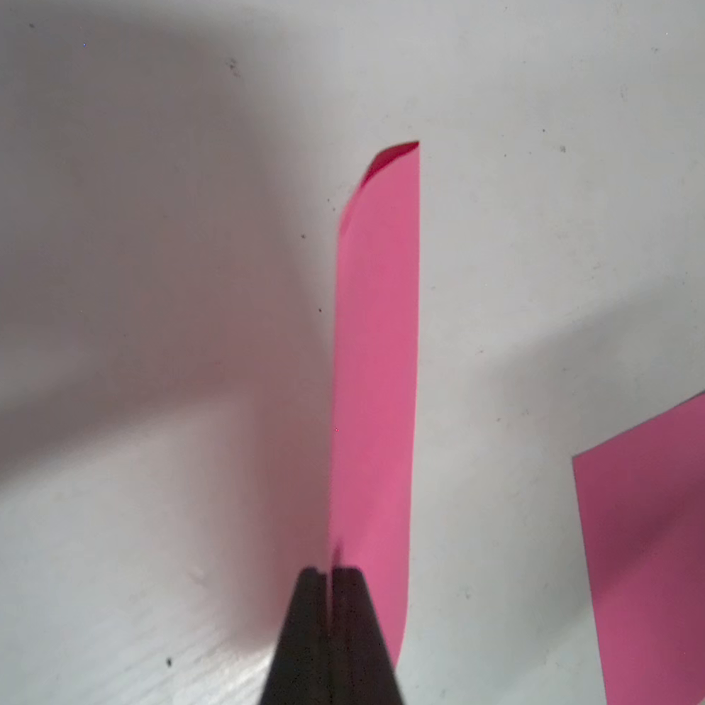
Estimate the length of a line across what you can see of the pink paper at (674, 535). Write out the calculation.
True size ≈ 14.4 cm
Edges: (659, 417), (697, 704)
Size in pixels = √((697 - 659)² + (704 - 417)²) = 290 px
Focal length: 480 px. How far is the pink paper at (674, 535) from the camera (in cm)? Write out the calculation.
Depth = focal length × true size / size in pixels = 480 × 14.4 / 290 = 23.8 cm
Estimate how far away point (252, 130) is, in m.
0.149
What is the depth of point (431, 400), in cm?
17.7
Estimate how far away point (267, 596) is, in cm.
14.8
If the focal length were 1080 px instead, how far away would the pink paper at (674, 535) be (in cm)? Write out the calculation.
Depth = focal length × true size / size in pixels = 1080 × 14.4 / 290 = 53.6 cm
